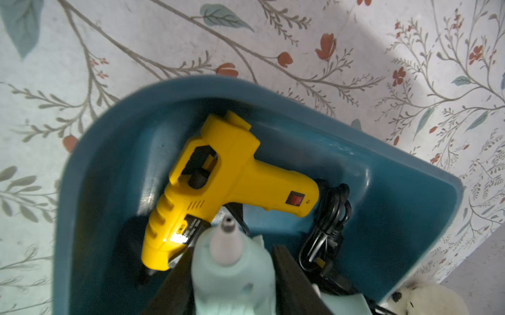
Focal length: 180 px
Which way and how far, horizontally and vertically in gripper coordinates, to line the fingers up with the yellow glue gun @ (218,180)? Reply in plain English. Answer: The sideways and vertical offset from the gripper's axis to the yellow glue gun @ (218,180) is 1.2 centimeters to the left and 3.4 centimeters up.
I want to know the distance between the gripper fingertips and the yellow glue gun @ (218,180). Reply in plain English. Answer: The gap from the gripper tips to the yellow glue gun @ (218,180) is around 4.0 centimeters.
